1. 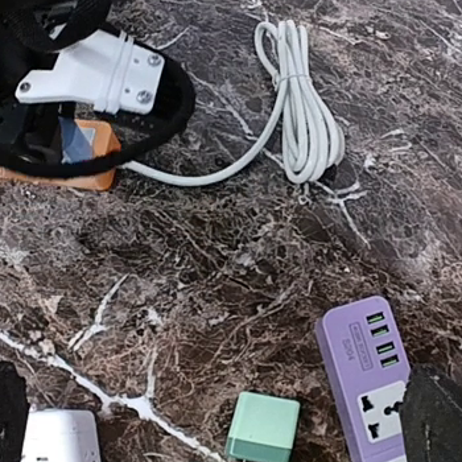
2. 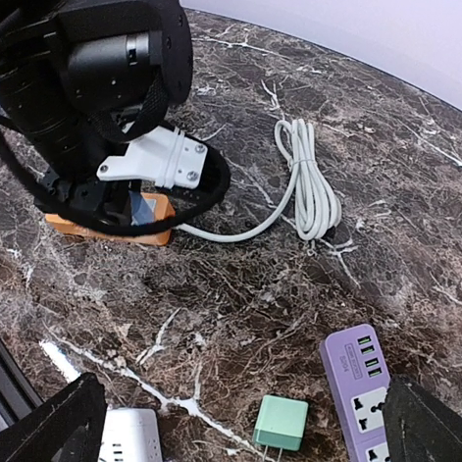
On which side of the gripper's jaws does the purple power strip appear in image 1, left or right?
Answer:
Right.
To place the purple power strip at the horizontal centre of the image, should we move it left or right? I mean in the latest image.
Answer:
Left.
